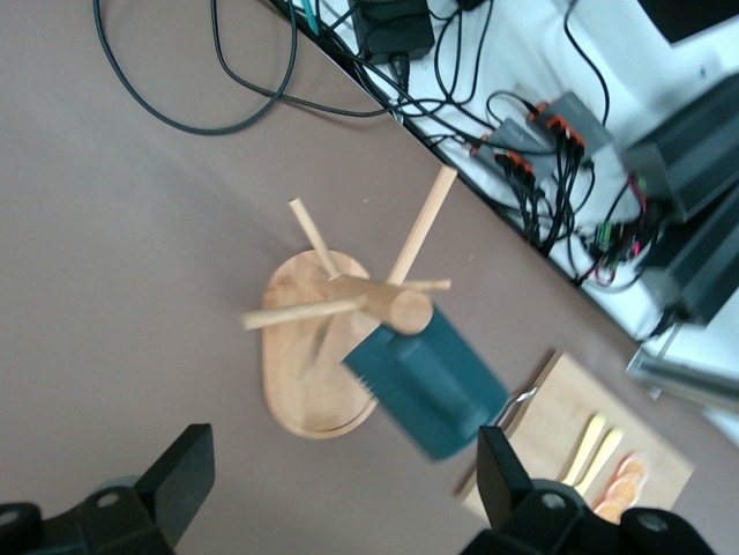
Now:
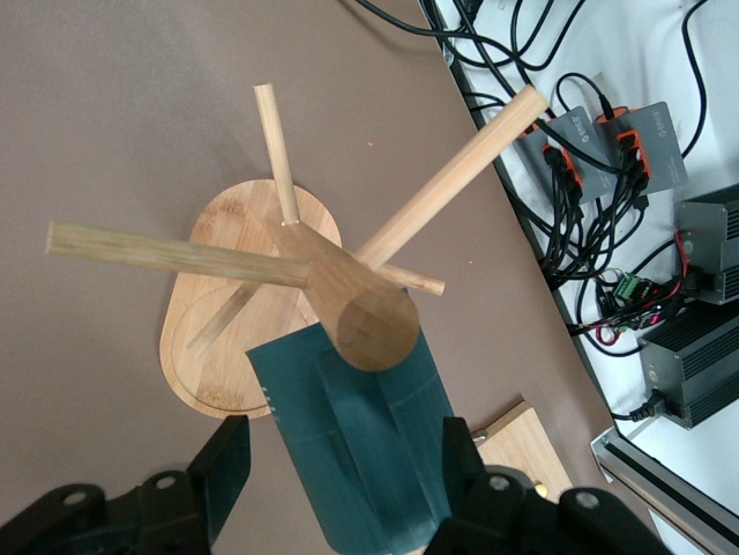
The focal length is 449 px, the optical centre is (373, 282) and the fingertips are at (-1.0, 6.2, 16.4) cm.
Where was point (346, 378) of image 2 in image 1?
[406, 347]
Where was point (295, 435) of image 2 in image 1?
[390, 395]
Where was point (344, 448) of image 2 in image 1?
[419, 391]
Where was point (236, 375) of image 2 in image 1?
[326, 401]
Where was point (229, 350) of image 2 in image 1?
[317, 384]
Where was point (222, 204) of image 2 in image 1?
[278, 280]
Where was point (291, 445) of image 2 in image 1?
[388, 404]
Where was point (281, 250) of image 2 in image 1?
[337, 295]
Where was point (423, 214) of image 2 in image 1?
[420, 236]
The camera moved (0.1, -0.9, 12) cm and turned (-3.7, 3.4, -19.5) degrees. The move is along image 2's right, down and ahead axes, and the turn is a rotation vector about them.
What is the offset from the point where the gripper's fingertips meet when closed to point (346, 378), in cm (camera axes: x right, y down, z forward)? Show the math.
Match in image 1: (406, 347)
Lens distortion: small
Corrected for the turn = (406, 347) rotated by (3.7, -3.4, 19.5) degrees = (361, 321)
Disparity in y = 321 - 378 = -57 px
Pixels from centre = 321 - 282 = 39 px
Depth = (focal length · move down - pixels from centre · move ahead) / disparity = (449 · (-0.9) - 39 · 12) / (-57) = (-404.1 - 468) / (-57) = -872.1 / (-57) = 15.3 cm
Right of the camera = (x - centre x) · depth / focal length = (346 - 373) · 15.3 / 449 = -0.9 cm
Down from the camera = (y - centre y) · depth / focal length = (378 - 282) · 15.3 / 449 = 3.3 cm
Offset = (right, down, depth) - fingertips = (-0.9, 3.3, 15.3) - (-1.0, 6.2, 16.4) = (0.1, -2.9, -1.1) cm
Is that point where the fingertips would close? no
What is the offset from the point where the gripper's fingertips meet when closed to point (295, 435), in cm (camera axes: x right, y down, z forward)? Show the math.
Match in image 1: (390, 395)
Lens distortion: small
Corrected for the turn = (390, 395) rotated by (3.7, -3.4, 19.5) degrees = (330, 360)
Disparity in y = 360 - 435 = -75 px
Pixels from centre = 360 - 282 = 78 px
Depth = (focal length · move down - pixels from centre · move ahead) / disparity = (449 · (-0.9) - 78 · 12) / (-75) = (-404.1 - 936) / (-75) = -1340.1 / (-75) = 17.9 cm
Right of the camera = (x - centre x) · depth / focal length = (295 - 373) · 17.9 / 449 = -3.1 cm
Down from the camera = (y - centre y) · depth / focal length = (435 - 282) · 17.9 / 449 = 6.1 cm
Offset = (right, down, depth) - fingertips = (-3.1, 6.1, 17.9) - (-1.0, 6.2, 16.4) = (-2.1, -0.1, 1.5) cm
Is that point where the fingertips would close? maybe
